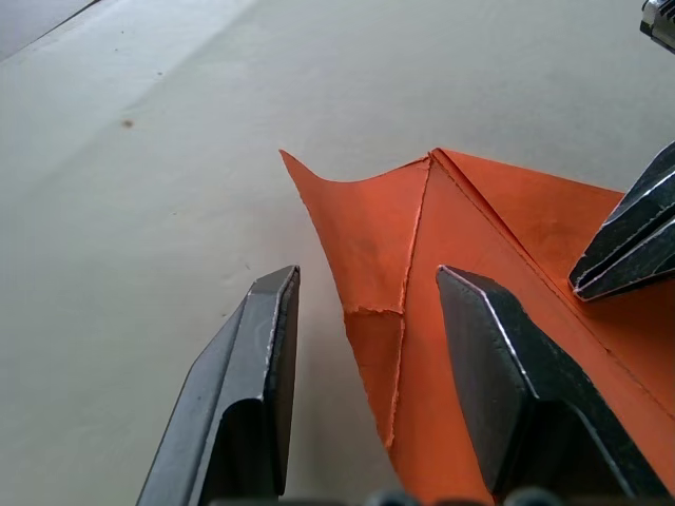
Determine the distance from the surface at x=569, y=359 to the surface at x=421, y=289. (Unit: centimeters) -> 5.0cm
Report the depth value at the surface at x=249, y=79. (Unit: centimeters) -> 16.2cm
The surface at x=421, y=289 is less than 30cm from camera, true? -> yes
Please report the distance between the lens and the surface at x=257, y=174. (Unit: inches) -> 5.4in
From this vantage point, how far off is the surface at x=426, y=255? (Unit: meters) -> 0.118m
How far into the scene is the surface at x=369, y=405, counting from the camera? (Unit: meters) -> 0.097m
